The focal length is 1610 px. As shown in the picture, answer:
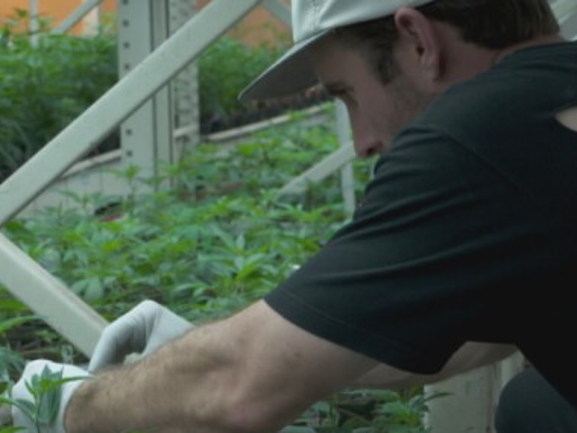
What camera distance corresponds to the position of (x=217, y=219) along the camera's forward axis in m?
4.35

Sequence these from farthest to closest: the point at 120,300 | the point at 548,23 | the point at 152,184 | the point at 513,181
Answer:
the point at 152,184
the point at 120,300
the point at 548,23
the point at 513,181

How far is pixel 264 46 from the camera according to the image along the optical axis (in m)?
10.3

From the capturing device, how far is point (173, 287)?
325cm

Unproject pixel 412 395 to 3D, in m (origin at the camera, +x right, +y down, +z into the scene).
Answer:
(0.19, 0.28, 2.50)

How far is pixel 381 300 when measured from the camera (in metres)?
1.59

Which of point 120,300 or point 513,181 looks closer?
point 513,181

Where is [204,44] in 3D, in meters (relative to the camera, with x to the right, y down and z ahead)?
(-0.14, -0.28, 2.63)

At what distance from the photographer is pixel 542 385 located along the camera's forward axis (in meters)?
2.29

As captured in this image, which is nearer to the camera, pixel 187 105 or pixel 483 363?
pixel 483 363

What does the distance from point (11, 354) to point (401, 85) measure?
3.31 ft

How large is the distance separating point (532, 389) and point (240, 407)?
710 millimetres

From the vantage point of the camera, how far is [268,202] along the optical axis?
14.4 ft

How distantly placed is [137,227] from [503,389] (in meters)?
1.47

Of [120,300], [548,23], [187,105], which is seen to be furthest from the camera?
[187,105]

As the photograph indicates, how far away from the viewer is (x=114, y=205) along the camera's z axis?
5.31m

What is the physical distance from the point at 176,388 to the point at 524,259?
1.38 ft

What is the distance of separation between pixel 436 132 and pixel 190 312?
1.49 m

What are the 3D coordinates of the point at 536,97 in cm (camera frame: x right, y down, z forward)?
(25, -12, 164)

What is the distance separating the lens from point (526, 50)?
5.74ft

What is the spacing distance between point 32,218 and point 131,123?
1389mm

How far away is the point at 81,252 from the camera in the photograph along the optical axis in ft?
11.1
